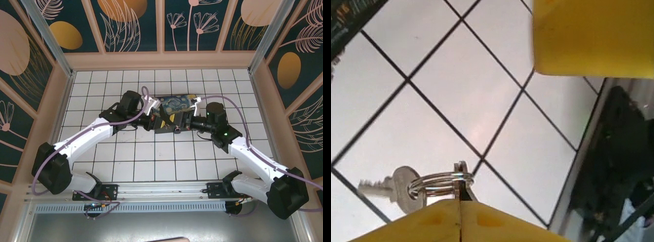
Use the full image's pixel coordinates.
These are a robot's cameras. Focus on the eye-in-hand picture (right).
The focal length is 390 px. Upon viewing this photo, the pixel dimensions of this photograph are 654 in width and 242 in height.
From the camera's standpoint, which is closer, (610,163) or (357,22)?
(357,22)

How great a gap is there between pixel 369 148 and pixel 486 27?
7.48 inches

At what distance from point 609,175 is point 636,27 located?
36.5 cm

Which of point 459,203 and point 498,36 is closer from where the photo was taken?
point 459,203

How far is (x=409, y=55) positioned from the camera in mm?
332

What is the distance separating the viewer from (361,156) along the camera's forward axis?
284 millimetres

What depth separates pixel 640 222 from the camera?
0.503m

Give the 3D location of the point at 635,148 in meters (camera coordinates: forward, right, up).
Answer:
(0.439, 0.153, -0.028)

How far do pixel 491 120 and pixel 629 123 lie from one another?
22.5cm

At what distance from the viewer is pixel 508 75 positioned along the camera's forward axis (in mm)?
413

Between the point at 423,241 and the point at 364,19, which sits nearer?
the point at 423,241

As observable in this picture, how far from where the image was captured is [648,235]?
50.7cm

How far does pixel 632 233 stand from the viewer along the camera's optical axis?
485mm

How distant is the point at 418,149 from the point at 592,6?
0.235 m

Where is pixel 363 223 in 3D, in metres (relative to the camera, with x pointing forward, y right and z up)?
(0.275, -0.092, -0.072)

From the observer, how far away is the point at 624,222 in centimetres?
43.5

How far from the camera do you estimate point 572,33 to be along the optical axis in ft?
0.349
